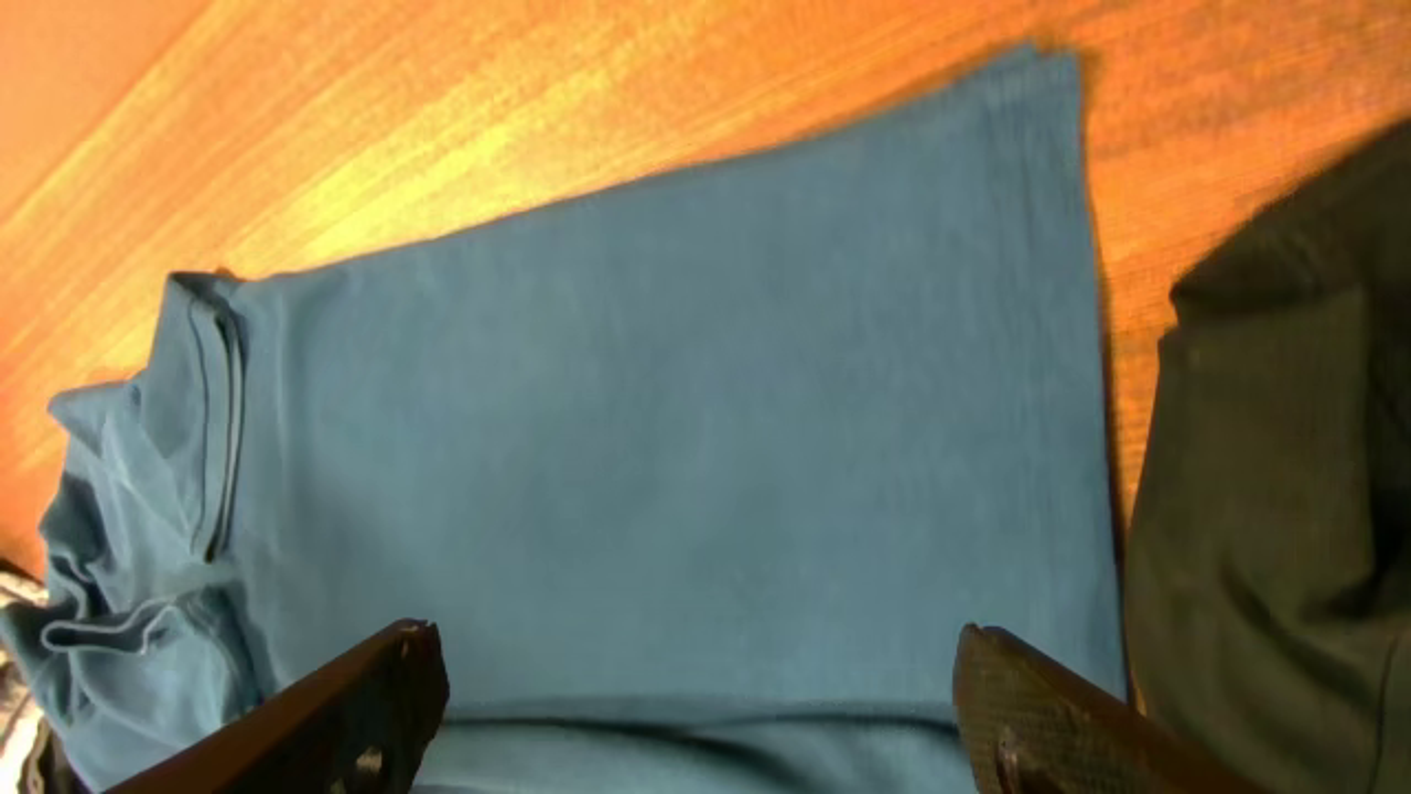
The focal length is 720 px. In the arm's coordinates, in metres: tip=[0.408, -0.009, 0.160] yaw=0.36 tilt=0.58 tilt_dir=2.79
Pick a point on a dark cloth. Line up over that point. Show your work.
Dark cloth: at (1266, 552)
Spot straight below the gripper: (921, 470)
Error right in the picture ≈ 0.090 m
Error up in the picture ≈ -0.009 m
Picture right, in the arm's axes = (cos(yaw), sin(yaw)) = (cos(0.36), sin(0.36)) = (0.936, 0.352)
Picture up, in the arm's axes = (-sin(yaw), cos(yaw)) = (-0.352, 0.936)
Move = error right × picture right + error up × picture up = 0.090 × (0.936, 0.352) + (-0.009) × (-0.352, 0.936) = (0.087, 0.023) m
Target = tip + move = (0.408, -0.009) + (0.087, 0.023) = (0.495, 0.014) m
Length of the move = √(0.087² + 0.023²) = 0.090 m
Lined up to begin with (within 0.02 m)? 0.090 ≥ 0.02, so no
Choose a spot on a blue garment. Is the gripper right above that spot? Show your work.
Blue garment: at (664, 431)
Spot straight below the gripper: (921, 470)
Error right in the picture ≈ -0.103 m
Error up in the picture ≈ 0.008 m
Picture right, in the arm's axes = (cos(yaw), sin(yaw)) = (cos(0.36), sin(0.36)) = (0.936, 0.352)
Picture up, in the arm's axes = (-sin(yaw), cos(yaw)) = (-0.352, 0.936)
Move = error right × picture right + error up × picture up = -0.103 × (0.936, 0.352) + 0.008 × (-0.352, 0.936) = (-0.099, -0.029) m
Target = tip + move = (0.408, -0.009) + (-0.099, -0.029) = (0.309, -0.038) m
Length of the move = √((-0.099)² + (-0.029)²) = 0.103 m
Lined up (within 0.02 m)? 0.103 ≥ 0.02, so no
